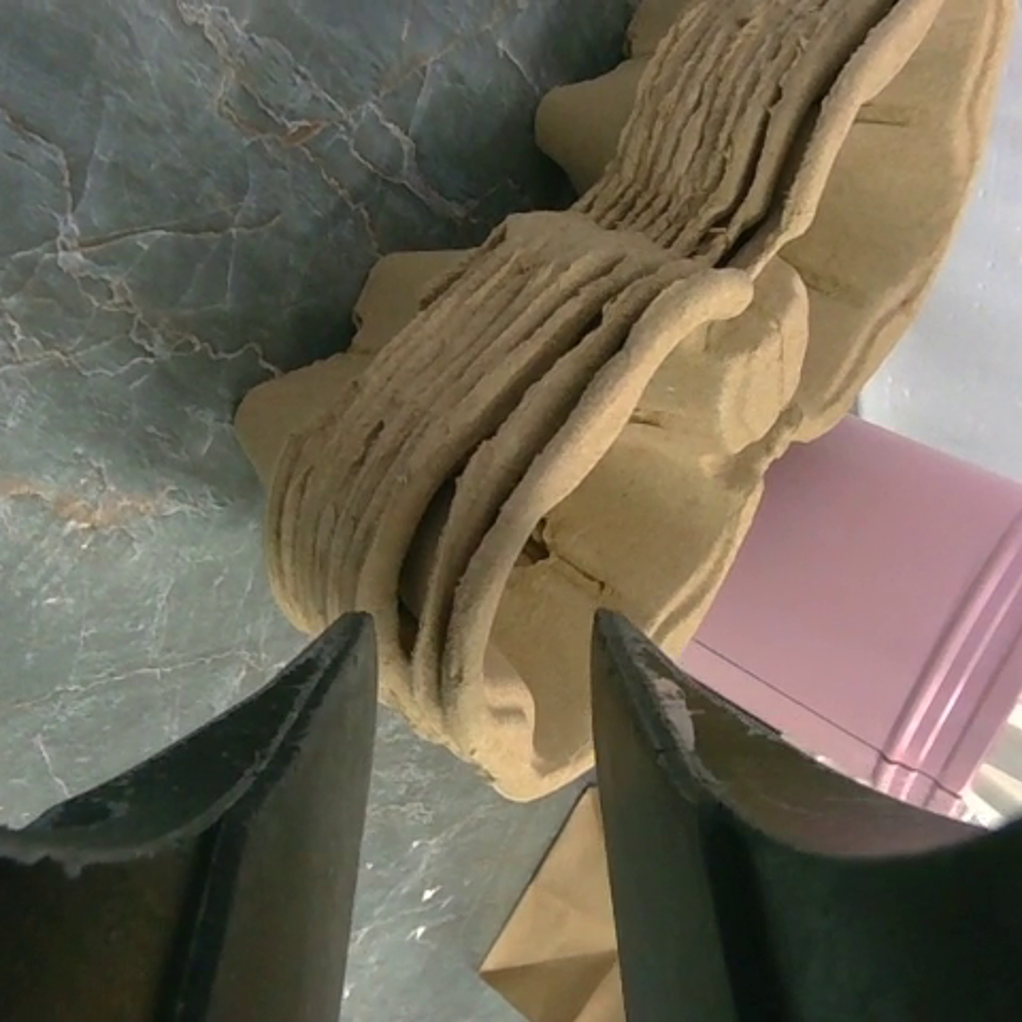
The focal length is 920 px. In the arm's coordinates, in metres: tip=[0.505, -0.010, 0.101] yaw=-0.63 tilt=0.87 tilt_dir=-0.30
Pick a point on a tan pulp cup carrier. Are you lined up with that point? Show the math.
Tan pulp cup carrier: at (512, 458)
Where the gripper would land if it went straight down: (427, 596)
Error right in the image ≈ 0.019 m
Error up in the image ≈ 0.019 m
Image right, in the arm's axes = (cos(yaw), sin(yaw)) = (cos(-0.63), sin(-0.63)) = (0.808, -0.589)
Image up, in the arm's axes = (-sin(yaw), cos(yaw)) = (0.589, 0.808)
Move = error right × image right + error up × image up = 0.019 × (0.808, -0.589) + 0.019 × (0.589, 0.808) = (0.027, 0.004) m
New position = tip + move = (0.505, -0.010) + (0.027, 0.004) = (0.532, -0.006) m
Length of the move = √(0.027² + 0.004²) = 0.027 m
Lined up (within 0.02 m)? 0.027 ≥ 0.02, so no
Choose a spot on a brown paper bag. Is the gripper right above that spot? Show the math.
Brown paper bag: at (548, 967)
Where the gripper would land if it went straight down: (427, 596)
Error right in the image ≈ 0.126 m
Error up in the image ≈ -0.378 m
Image right, in the arm's axes = (cos(yaw), sin(yaw)) = (cos(-0.63), sin(-0.63)) = (0.808, -0.589)
Image up, in the arm's axes = (-sin(yaw), cos(yaw)) = (0.589, 0.808)
Move = error right × image right + error up × image up = 0.126 × (0.808, -0.589) + (-0.378) × (0.589, 0.808) = (-0.121, -0.380) m
New position = tip + move = (0.505, -0.010) + (-0.121, -0.380) = (0.384, -0.390) m
Length of the move = √((-0.121)² + (-0.380)²) = 0.399 m
Lined up (within 0.02 m)? 0.399 ≥ 0.02, so no
